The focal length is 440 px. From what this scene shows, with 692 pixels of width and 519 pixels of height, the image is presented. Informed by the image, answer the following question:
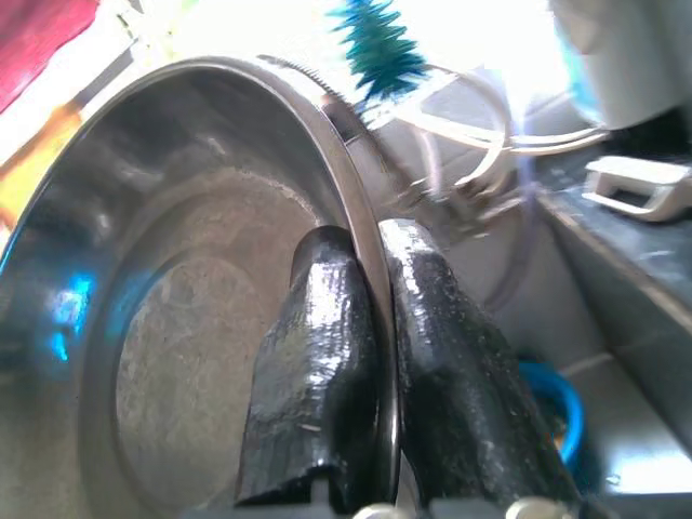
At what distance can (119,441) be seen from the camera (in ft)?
0.529

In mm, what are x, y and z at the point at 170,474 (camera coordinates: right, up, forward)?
(-62, -78, 148)

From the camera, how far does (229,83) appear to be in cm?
11.5

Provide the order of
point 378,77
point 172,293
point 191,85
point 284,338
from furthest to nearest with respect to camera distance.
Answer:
point 378,77
point 172,293
point 191,85
point 284,338

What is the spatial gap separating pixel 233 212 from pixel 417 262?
0.100 m

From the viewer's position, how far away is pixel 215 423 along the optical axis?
0.141 m

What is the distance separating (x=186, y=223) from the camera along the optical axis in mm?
167

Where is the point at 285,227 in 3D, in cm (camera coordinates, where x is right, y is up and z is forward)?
(-1.9, 0.8, 13.8)

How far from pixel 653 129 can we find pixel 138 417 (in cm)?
39.3

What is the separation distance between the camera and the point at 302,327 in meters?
0.062

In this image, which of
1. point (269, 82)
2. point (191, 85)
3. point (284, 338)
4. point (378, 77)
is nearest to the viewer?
point (284, 338)

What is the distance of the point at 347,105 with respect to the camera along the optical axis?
0.306m

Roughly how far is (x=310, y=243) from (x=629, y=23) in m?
0.327

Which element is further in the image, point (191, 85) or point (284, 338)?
point (191, 85)

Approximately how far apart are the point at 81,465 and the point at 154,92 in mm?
141

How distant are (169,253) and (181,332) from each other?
0.109 feet

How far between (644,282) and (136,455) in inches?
10.27

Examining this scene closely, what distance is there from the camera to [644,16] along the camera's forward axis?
0.921 feet

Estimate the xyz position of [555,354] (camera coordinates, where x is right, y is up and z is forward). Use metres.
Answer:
(0.242, -0.116, 0.485)

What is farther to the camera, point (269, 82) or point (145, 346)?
point (145, 346)

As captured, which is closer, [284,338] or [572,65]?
[284,338]

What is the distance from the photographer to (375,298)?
0.071 m

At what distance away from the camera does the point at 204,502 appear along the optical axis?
13.7 centimetres
